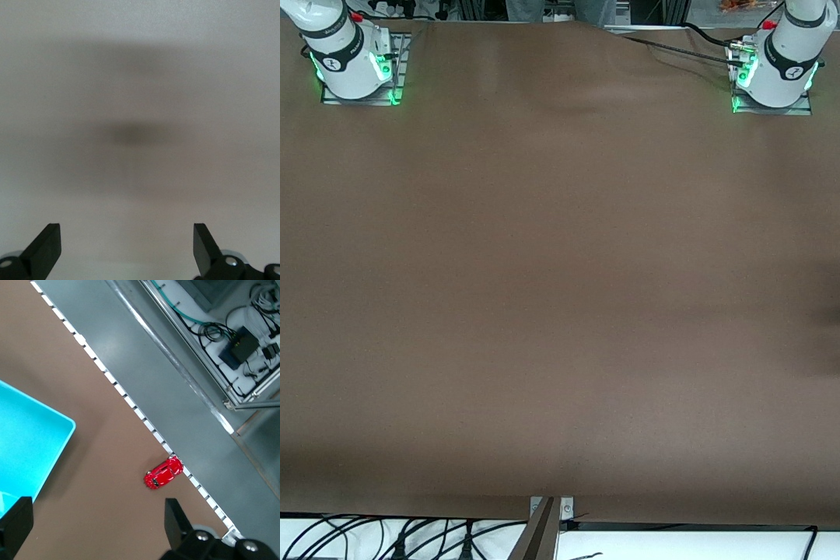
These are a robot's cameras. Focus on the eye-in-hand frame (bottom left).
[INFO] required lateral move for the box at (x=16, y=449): left
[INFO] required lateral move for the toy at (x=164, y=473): right
